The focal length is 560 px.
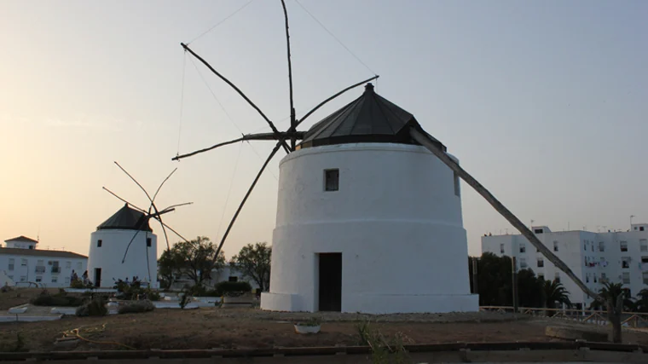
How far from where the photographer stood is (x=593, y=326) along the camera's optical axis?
13039 millimetres

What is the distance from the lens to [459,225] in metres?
17.2

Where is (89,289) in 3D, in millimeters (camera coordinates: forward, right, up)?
(32938, -13718, -6274)

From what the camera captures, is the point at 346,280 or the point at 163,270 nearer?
the point at 346,280

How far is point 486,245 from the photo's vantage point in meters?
68.4

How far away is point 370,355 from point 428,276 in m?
6.72

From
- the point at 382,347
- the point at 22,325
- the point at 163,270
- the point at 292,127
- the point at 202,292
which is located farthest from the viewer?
the point at 163,270

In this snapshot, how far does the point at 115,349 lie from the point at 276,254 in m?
7.91

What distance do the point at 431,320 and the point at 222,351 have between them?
5.89m

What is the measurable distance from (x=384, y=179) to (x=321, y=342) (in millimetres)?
6723

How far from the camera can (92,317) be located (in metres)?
15.6

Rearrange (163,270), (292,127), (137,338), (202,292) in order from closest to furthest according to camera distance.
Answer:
1. (137,338)
2. (292,127)
3. (202,292)
4. (163,270)

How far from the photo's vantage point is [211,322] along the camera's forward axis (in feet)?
43.0

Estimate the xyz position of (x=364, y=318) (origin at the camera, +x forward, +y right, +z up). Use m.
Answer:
(13.32, 0.96, -3.22)

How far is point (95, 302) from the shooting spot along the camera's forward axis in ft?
52.8

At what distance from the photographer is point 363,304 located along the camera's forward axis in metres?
14.9

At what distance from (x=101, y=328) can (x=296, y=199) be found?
7.10 meters

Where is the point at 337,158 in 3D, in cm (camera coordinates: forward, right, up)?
(1641, 38, 69)

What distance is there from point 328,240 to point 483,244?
5661 cm

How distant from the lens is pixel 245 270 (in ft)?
184

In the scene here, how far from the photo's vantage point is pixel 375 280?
15.2 m

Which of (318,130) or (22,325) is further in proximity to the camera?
(318,130)

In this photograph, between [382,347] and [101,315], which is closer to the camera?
[382,347]
